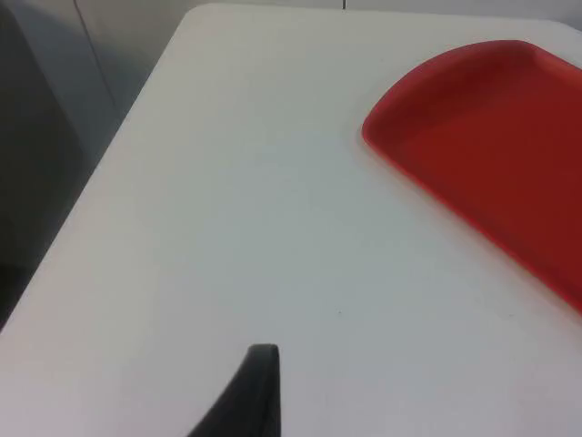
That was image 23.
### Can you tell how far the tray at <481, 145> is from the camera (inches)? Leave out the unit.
22.4

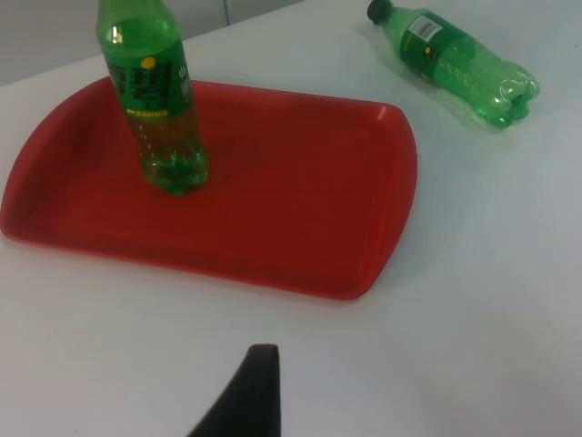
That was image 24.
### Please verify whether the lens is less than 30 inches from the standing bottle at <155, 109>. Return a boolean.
True

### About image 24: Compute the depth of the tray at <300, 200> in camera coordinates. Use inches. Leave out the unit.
21.0

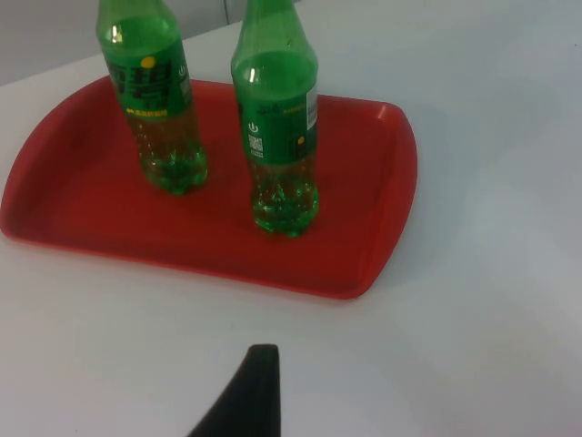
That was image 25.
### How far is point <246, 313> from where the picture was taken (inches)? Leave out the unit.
18.0

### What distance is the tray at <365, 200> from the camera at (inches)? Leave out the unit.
20.9

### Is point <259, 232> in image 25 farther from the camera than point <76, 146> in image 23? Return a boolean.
False

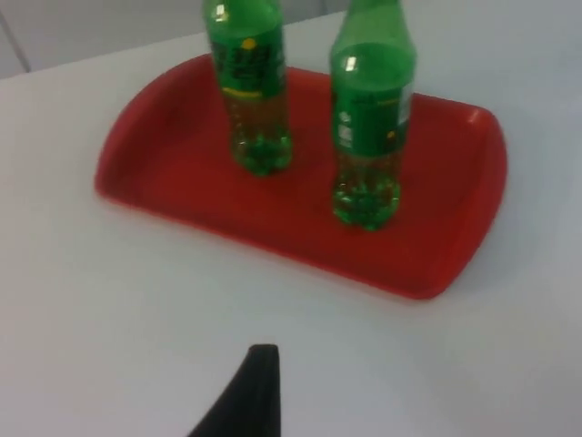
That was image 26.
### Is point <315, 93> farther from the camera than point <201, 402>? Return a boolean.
True

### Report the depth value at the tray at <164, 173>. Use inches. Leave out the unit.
22.2

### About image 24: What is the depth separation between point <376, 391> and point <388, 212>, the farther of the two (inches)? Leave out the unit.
3.4

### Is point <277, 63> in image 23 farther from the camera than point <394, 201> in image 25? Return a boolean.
True

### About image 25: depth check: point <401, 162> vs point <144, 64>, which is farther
point <401, 162>

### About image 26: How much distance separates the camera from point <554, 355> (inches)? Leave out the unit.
16.7

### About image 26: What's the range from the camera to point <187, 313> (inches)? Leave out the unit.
18.0

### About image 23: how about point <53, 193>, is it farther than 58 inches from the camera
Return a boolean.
False

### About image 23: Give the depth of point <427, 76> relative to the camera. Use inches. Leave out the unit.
24.0

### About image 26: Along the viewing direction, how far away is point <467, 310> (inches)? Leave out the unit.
17.8

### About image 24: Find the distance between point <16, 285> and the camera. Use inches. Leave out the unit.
19.0

